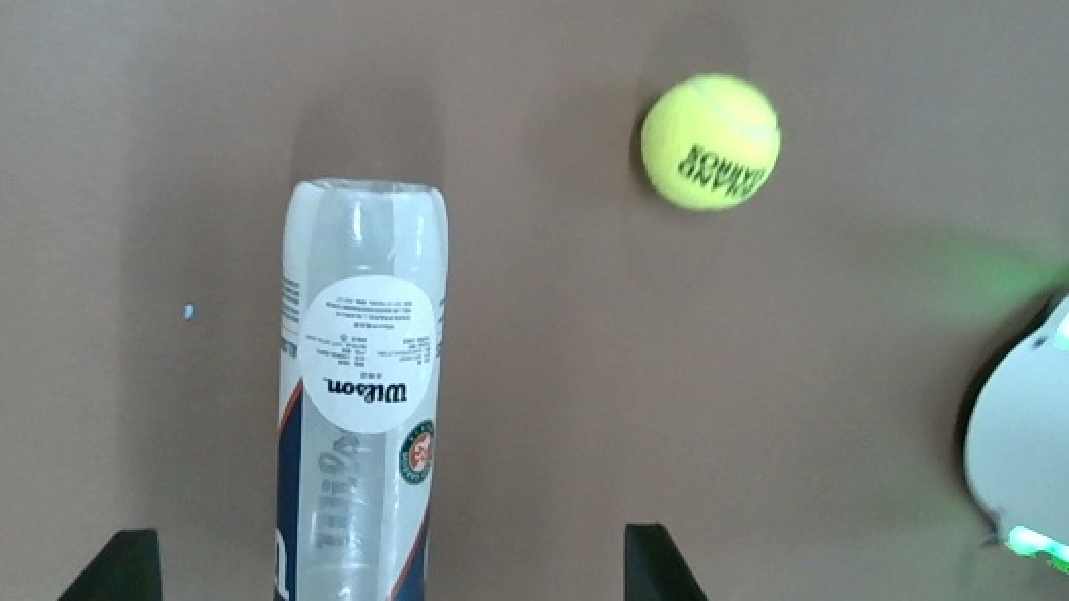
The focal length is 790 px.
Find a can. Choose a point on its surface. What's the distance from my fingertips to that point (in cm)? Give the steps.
Where the fingertips would meet: at (392, 538), depth ≈ 16.4 cm
Can: at (365, 249), depth ≈ 33.2 cm
Ahead = object depth − fingertip depth = 33.2 − 16.4 = 16.8 cm
Right of the fingertips ≈ -2.2 cm
Down from the fingertips ≈ -6.1 cm
Distance = √(ahead² + right² + down²) = √(16.8² + (-2.2)² + (-6.1)²) = 18.0 cm
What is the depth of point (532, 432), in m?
0.448
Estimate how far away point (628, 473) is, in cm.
47.2
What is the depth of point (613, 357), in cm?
45.5
